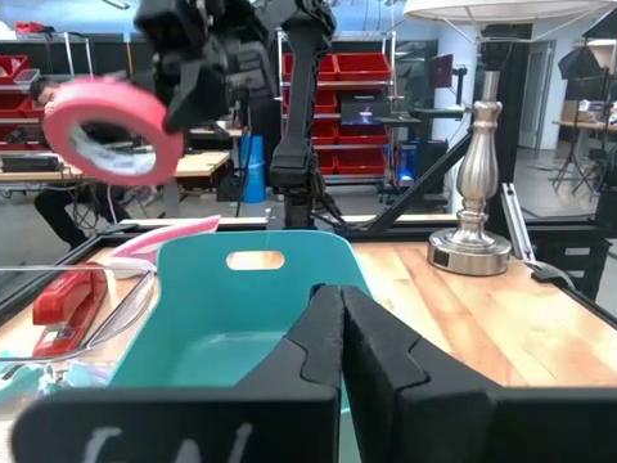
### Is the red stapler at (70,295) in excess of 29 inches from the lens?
nope

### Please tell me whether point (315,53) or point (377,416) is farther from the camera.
point (315,53)

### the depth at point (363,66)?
187 inches

